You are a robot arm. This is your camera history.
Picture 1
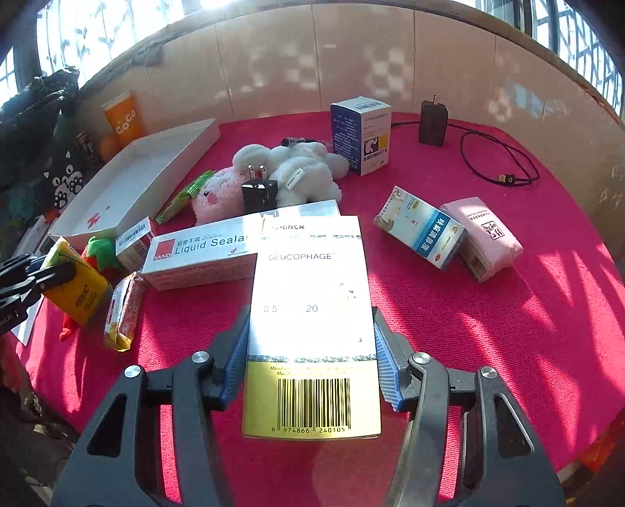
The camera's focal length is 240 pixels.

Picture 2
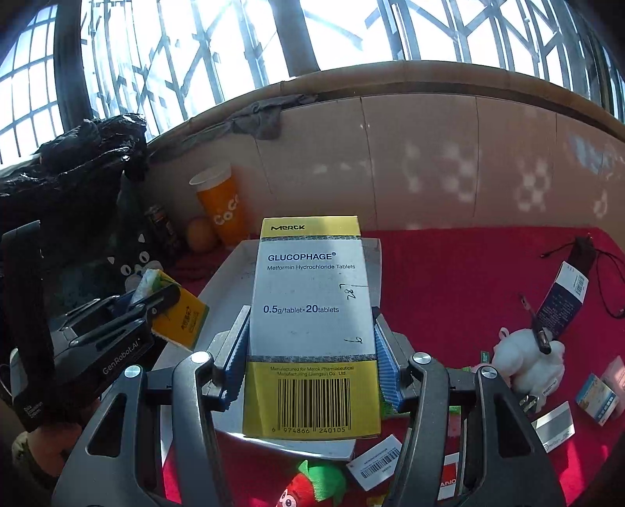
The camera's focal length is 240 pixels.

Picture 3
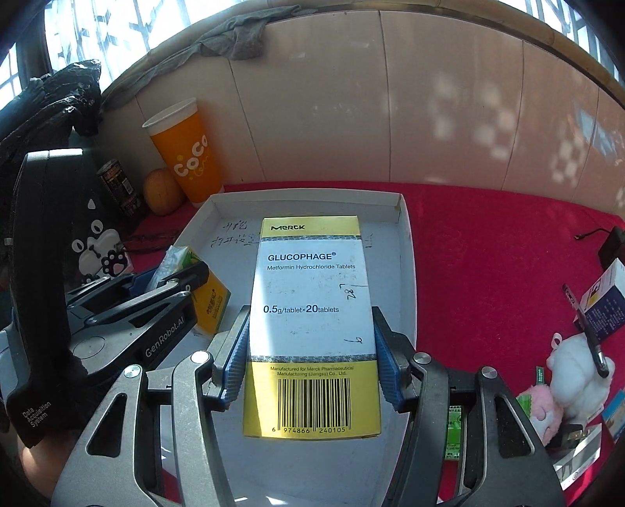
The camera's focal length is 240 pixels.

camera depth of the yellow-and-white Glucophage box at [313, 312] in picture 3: 4 inches
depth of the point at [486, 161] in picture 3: 10 inches
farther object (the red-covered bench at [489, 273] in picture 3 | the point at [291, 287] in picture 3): The red-covered bench at [489, 273] in picture 3
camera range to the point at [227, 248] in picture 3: 11 inches
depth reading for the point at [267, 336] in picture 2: 4 inches
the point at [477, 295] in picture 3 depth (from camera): 8 inches
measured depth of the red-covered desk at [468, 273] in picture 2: 12 inches
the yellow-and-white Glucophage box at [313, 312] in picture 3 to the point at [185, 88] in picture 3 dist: 14 inches
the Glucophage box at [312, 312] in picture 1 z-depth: 4 inches
